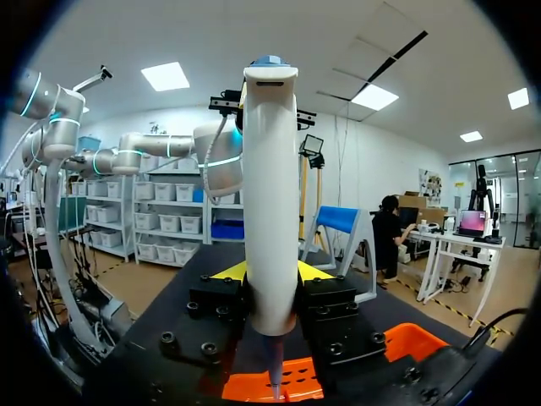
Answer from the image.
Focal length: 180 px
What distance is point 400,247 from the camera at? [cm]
Approximately 245.2 centimetres.
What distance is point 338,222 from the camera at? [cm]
Approximately 50.2 centimetres.
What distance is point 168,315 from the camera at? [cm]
Approximately 30.5 centimetres.
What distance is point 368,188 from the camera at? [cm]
Approximately 300.1 centimetres.
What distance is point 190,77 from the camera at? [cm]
Approximately 181.6 centimetres.
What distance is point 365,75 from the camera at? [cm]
Approximately 164.8 centimetres.
